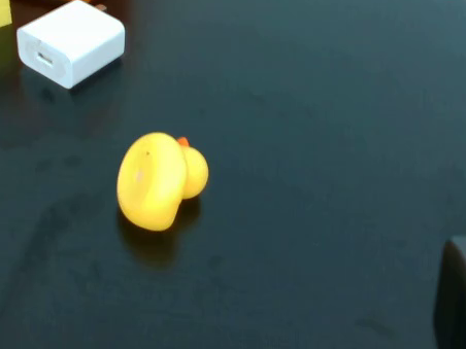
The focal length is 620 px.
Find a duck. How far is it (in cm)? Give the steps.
Pixel: (162, 173)
Endpoints: (123, 215), (189, 143)
Span in pixels = √((189 - 123)² + (215 - 143)²) = 98 px
True span ≈ 5.6 cm
Distance from the camera = focal length · true span / span in pixels = 620 · 5.6 / 98 = 35.4 cm
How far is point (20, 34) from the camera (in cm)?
41.5
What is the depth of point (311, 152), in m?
0.413
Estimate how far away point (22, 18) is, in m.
0.469
